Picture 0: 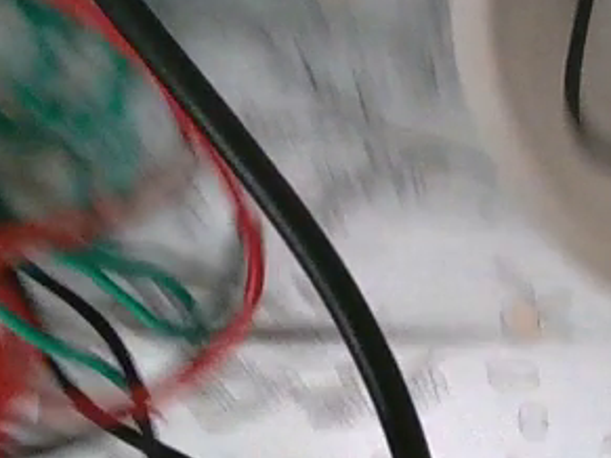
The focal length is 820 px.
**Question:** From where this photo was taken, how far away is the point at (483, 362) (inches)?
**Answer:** 7.2

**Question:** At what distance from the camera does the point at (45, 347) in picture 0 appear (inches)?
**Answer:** 8.5

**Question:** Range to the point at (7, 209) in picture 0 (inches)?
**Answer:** 8.6

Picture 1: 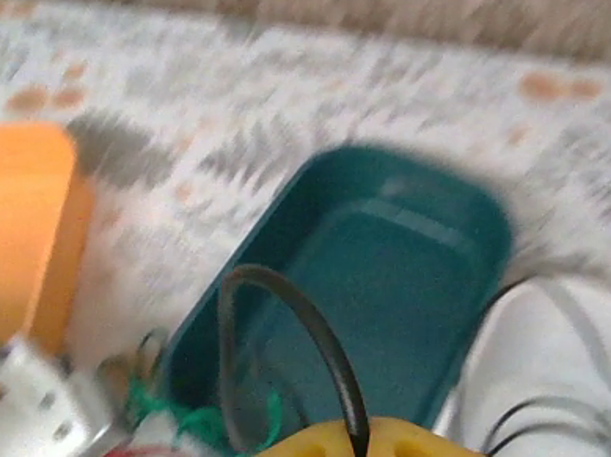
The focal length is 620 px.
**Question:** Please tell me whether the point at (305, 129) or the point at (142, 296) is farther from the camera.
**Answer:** point at (305, 129)

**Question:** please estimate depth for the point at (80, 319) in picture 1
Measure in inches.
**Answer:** 18.7

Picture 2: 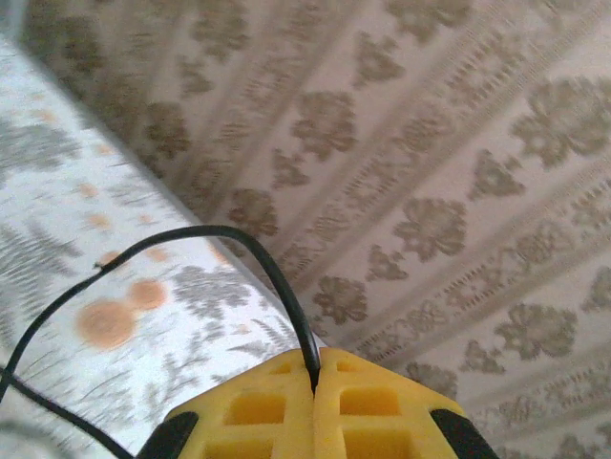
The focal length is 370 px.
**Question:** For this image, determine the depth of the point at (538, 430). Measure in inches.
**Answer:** 15.3

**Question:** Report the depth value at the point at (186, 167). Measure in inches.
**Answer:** 17.2

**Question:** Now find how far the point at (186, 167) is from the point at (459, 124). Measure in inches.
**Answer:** 11.8

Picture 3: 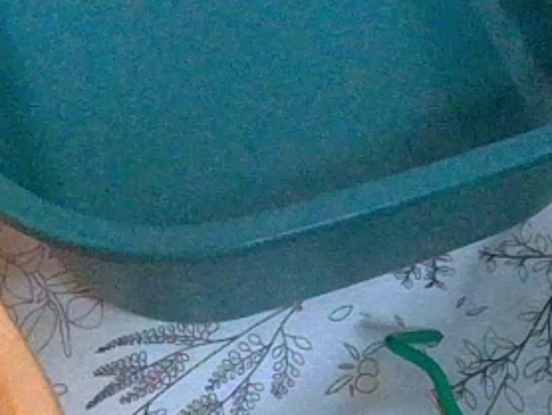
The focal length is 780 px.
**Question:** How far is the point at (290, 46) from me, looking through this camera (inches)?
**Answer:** 8.9

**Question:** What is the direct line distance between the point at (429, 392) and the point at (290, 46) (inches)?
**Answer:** 4.2

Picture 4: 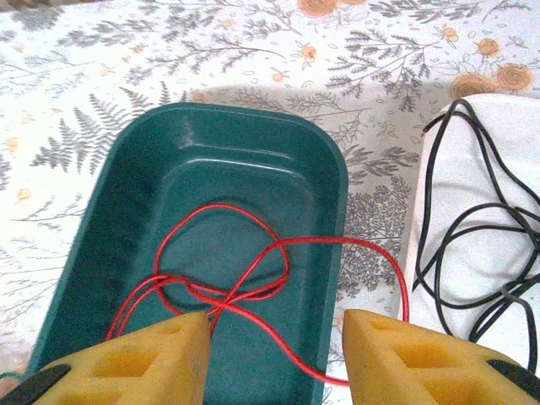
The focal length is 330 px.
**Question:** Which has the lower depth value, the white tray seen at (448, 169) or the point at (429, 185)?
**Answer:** point at (429, 185)

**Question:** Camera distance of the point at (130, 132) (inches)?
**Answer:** 9.0

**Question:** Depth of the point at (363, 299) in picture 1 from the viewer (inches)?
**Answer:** 17.9

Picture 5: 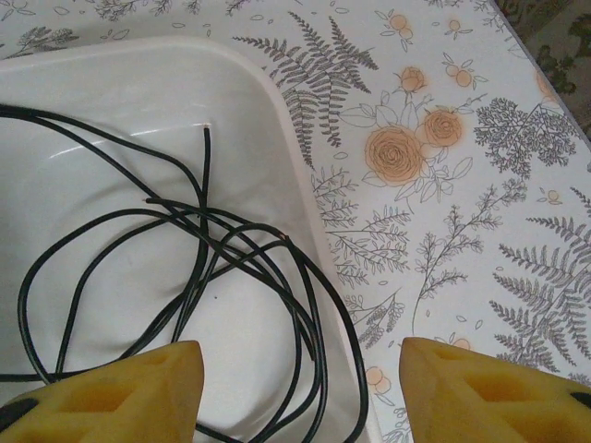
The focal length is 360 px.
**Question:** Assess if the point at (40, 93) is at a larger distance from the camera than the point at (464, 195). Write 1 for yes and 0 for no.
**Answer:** 0

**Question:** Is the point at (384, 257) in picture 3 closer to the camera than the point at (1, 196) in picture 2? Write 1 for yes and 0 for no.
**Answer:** 1

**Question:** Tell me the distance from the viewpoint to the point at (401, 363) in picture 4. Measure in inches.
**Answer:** 2.5

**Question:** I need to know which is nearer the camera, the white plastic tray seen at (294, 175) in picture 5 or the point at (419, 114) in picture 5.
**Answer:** white plastic tray seen at (294, 175) in picture 5

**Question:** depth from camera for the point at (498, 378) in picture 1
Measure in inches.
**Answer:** 16.2

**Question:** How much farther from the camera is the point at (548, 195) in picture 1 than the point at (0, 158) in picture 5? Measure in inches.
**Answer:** 12.1

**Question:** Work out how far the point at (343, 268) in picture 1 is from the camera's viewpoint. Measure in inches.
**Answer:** 18.5

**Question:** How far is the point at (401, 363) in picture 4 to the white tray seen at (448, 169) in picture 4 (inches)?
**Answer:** 9.7

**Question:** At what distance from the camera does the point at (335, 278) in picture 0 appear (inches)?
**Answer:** 3.0

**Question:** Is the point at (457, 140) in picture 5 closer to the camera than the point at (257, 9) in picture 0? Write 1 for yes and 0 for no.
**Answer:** 0

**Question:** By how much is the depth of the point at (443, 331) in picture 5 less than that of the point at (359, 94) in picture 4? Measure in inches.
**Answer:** 3.3

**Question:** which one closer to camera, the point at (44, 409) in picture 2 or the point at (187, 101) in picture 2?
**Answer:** point at (44, 409) in picture 2

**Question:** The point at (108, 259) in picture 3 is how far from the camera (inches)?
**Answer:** 5.4

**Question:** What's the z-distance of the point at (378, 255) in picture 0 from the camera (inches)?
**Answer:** 7.4

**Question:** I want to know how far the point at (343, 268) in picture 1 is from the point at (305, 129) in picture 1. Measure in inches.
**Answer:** 6.1

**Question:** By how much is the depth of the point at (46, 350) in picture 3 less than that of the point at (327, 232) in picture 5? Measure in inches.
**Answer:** 1.4

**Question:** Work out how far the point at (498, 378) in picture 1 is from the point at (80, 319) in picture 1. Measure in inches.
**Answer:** 12.2

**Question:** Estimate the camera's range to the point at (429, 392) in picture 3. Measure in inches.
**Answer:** 7.1

